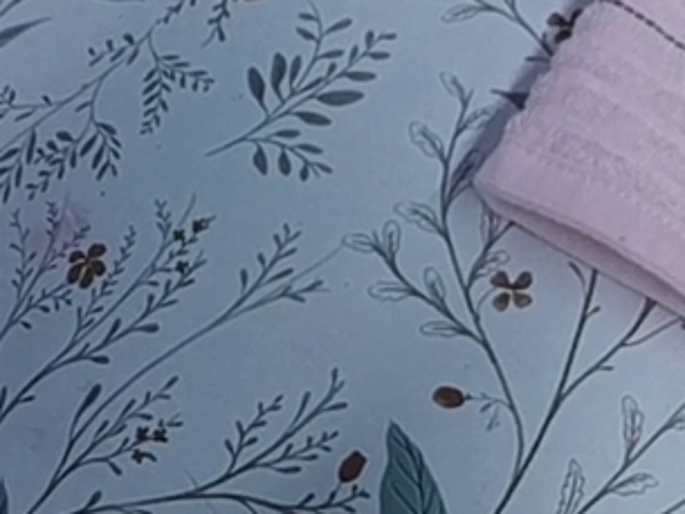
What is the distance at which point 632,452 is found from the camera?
18.0 centimetres

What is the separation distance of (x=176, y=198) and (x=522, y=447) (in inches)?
4.92

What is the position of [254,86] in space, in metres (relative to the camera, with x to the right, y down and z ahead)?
(-0.028, -0.054, 0.238)

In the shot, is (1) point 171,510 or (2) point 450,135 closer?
(1) point 171,510

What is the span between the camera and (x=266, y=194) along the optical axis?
0.225 metres

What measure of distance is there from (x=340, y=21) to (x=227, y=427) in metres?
0.132

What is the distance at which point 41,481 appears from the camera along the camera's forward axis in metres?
0.209

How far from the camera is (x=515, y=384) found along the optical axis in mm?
192

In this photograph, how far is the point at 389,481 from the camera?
190 millimetres

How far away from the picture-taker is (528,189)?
0.623ft

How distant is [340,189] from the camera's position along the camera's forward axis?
0.220 meters

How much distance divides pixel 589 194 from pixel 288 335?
8.9cm

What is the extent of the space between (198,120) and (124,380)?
8.5 centimetres

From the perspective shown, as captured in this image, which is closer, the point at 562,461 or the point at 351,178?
the point at 562,461

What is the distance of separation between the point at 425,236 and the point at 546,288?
3.6 centimetres

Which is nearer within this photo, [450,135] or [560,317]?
[560,317]

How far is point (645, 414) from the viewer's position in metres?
0.182

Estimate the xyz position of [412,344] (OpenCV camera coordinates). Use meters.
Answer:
(0.018, 0.023, 0.201)

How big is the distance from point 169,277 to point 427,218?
0.253 ft

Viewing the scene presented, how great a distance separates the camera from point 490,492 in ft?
0.605

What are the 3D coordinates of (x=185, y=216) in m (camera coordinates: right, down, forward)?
(-0.047, -0.012, 0.228)
